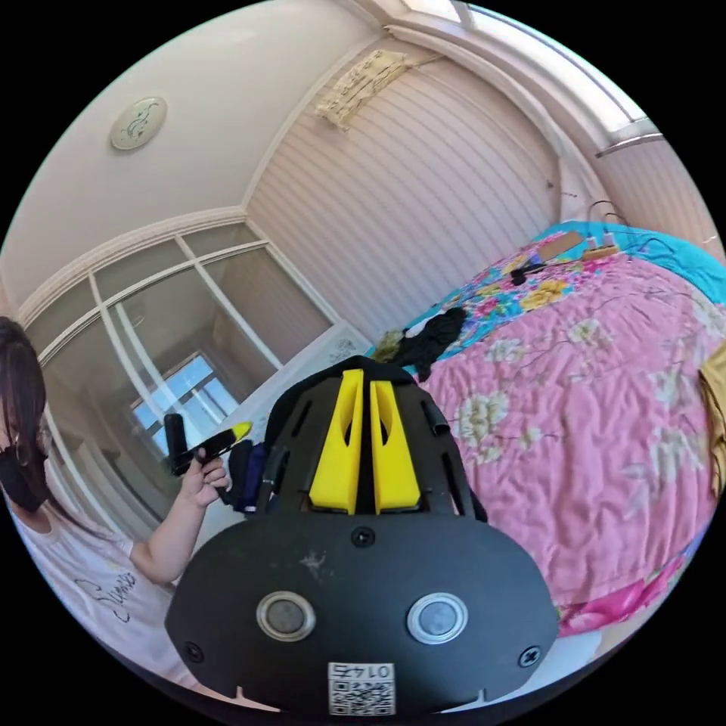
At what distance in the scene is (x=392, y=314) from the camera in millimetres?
2133

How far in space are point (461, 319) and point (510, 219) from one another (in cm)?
109.6

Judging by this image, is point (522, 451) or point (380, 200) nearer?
point (522, 451)

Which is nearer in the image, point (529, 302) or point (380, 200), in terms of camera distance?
point (529, 302)

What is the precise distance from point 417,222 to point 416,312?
84.5 cm

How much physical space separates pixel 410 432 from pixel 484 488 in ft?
1.330

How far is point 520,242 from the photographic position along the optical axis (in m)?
1.233

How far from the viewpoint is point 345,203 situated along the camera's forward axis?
1.617m

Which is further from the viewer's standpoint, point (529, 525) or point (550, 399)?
point (550, 399)

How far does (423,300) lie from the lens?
6.258ft

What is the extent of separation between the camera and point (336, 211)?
169.6 centimetres

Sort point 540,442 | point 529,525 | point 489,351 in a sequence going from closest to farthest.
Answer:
point 529,525, point 540,442, point 489,351

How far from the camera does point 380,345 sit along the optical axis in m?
1.689

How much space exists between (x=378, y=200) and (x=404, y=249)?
1.693 ft

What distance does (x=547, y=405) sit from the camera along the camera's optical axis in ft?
1.195

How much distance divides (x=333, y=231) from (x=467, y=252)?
1.293 meters

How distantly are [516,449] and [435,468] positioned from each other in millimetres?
426

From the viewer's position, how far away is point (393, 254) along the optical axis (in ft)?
5.806

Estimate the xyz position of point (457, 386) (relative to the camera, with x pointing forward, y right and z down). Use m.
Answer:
(0.697, 0.325, 0.050)

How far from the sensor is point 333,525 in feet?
0.151

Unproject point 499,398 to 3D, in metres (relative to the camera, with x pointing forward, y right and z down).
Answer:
(0.508, 0.367, 0.072)

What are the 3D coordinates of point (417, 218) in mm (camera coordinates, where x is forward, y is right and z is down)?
(1491, 442, -1298)

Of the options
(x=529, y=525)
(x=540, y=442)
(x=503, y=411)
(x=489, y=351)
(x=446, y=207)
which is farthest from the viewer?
(x=446, y=207)
